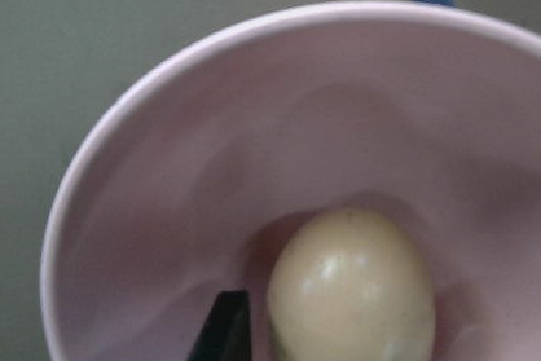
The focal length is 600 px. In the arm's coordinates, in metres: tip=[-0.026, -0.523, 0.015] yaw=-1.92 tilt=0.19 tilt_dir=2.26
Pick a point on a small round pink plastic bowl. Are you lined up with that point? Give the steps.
Small round pink plastic bowl: at (520, 149)
Going straight down, the gripper lands at: (396, 313)
Gap right in the image ≈ 0.029 m
Gap up in the image ≈ 0.048 m
Image right, in the arm's axes = (cos(yaw), sin(yaw)) = (cos(-1.92), sin(-1.92)) = (-0.342, -0.940)
Image up, in the arm's axes = (-sin(yaw), cos(yaw)) = (0.940, -0.342)
Move = gap right * image right + gap up * image up = 0.029 * (-0.342, -0.940) + 0.048 * (0.940, -0.342) = (0.035, -0.044) m
Goal = tip + move = (-0.026, -0.523) + (0.035, -0.044) = (0.009, -0.567) m
Distance to move = sqrt(0.035^2 + (-0.044)^2) = 0.056 m
Lined up (within 0.02 m)? 0.056 >= 0.02, so no
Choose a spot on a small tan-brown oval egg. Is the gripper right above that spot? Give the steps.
Small tan-brown oval egg: at (352, 312)
Going straight down, the gripper lands at: (396, 313)
Gap right in the image ≈ -0.009 m
Gap up in the image ≈ 0.017 m
Image right, in the arm's axes = (cos(yaw), sin(yaw)) = (cos(-1.92), sin(-1.92)) = (-0.342, -0.940)
Image up, in the arm's axes = (-sin(yaw), cos(yaw)) = (0.940, -0.342)
Move = gap right * image right + gap up * image up = -0.009 * (-0.342, -0.940) + 0.017 * (0.940, -0.342) = (0.019, 0.003) m
Goal = tip + move = (-0.026, -0.523) + (0.019, 0.003) = (-0.007, -0.520) m
Distance to move = sqrt(0.019^2 + 0.003^2) = 0.019 m
Lined up (within 0.02 m)? 0.019 < 0.02, so yes
